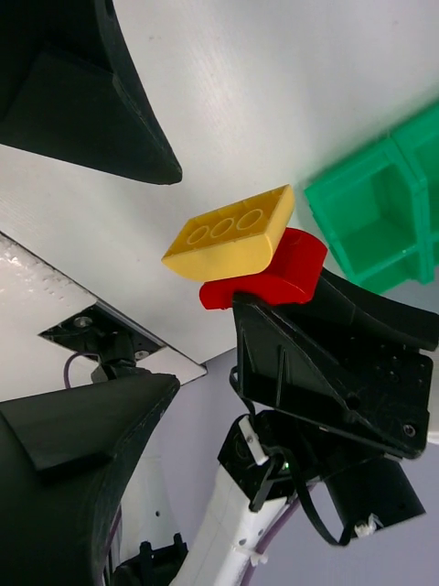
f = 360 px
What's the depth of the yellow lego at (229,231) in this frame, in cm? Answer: 15
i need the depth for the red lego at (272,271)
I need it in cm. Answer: 15
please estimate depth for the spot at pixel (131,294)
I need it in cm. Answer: 56
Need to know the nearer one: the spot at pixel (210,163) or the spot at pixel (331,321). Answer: spot at pixel (331,321)
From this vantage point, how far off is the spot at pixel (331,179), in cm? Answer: 45
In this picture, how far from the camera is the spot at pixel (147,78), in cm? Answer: 33
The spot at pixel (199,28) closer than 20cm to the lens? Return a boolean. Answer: False
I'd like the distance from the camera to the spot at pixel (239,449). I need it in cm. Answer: 31
